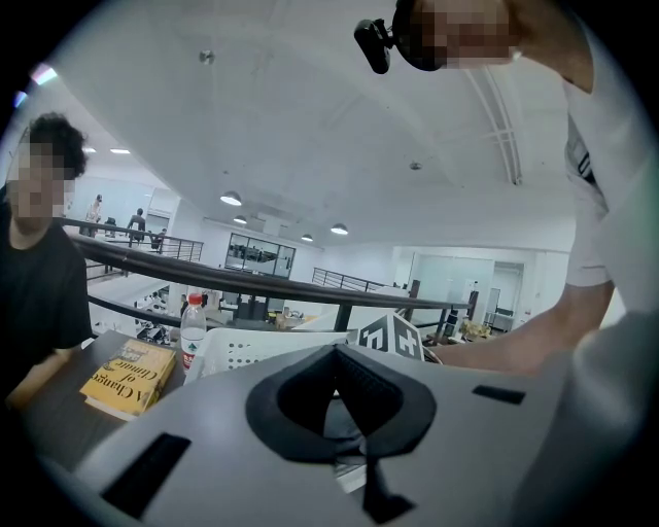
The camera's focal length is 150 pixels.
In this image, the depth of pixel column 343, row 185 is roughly 139in.
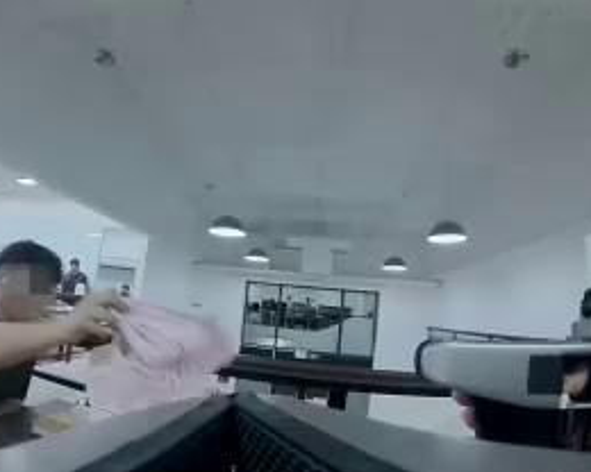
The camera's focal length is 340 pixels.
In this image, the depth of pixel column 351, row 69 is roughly 118in.
